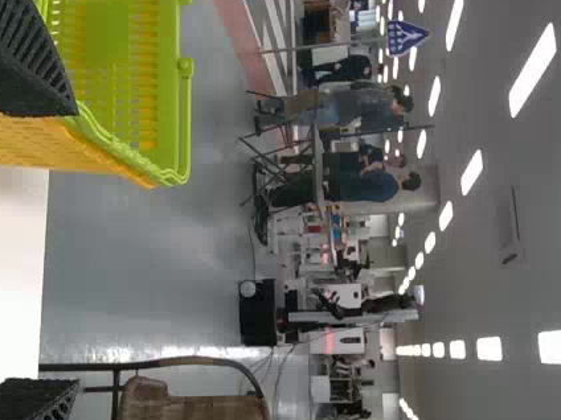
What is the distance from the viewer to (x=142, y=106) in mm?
548

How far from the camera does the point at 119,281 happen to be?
7.729ft

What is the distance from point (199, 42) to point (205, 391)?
102.42 inches

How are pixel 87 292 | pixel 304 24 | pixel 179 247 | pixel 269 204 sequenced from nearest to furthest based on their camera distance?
pixel 87 292
pixel 179 247
pixel 269 204
pixel 304 24

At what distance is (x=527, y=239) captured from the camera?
4965mm

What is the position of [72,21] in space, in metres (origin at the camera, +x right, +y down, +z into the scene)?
(-0.229, -0.207, 0.575)

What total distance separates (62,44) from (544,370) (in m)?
5.05

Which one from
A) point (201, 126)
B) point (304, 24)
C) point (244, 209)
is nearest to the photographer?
point (201, 126)

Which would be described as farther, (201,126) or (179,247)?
(201,126)

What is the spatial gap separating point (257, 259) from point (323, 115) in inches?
64.64

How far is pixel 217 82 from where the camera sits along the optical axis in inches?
176.67

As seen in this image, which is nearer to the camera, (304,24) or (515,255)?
(515,255)

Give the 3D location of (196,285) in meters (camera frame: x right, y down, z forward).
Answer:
(-0.565, 0.514, 3.462)

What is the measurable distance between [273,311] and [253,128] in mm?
2162

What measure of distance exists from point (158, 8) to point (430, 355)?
324.61 inches

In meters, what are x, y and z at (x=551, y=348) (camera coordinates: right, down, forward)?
(2.320, 1.193, 4.463)

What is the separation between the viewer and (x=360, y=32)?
7.82m

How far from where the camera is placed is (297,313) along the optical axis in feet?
15.38

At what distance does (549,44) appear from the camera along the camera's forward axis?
4322 millimetres

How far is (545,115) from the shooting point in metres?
4.49

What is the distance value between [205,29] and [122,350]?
290.1 cm

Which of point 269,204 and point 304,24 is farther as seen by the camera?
point 304,24

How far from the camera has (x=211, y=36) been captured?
14.509ft
